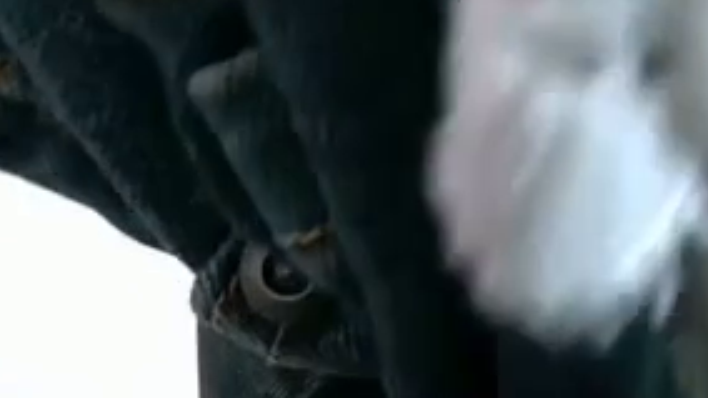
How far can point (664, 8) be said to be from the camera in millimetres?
57

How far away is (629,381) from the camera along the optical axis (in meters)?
0.058

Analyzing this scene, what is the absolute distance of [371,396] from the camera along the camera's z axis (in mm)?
83

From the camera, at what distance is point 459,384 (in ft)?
0.217

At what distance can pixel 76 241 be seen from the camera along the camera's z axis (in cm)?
41.4
